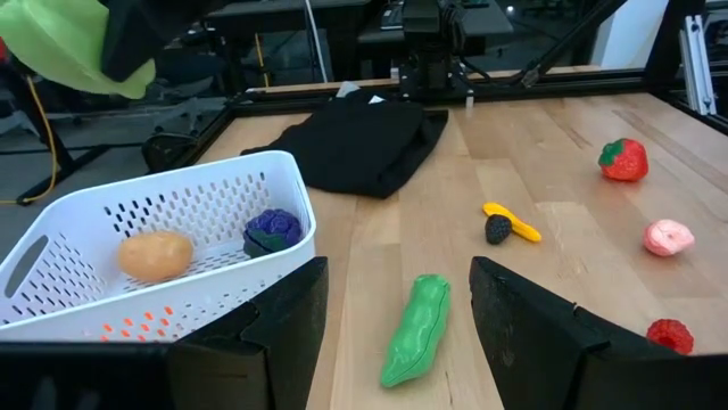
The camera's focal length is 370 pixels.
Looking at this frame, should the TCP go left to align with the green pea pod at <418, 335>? no
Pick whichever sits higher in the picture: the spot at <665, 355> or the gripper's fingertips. In the picture, the gripper's fingertips appear higher than the spot at <665, 355>.
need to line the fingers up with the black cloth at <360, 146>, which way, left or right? Should be left.
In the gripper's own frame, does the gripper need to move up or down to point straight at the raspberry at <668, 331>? You'd move down.
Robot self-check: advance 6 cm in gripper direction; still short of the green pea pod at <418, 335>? yes
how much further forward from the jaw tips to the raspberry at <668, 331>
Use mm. About 92 mm along the axis.
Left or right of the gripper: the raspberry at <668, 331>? right
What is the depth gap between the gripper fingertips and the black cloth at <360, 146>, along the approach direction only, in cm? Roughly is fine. Roughly 38 cm ahead of the tips.
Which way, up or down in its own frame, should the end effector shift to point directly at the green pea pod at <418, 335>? Shift down.
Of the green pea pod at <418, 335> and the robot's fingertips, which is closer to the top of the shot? The robot's fingertips are nearer the top of the shot than the green pea pod at <418, 335>.
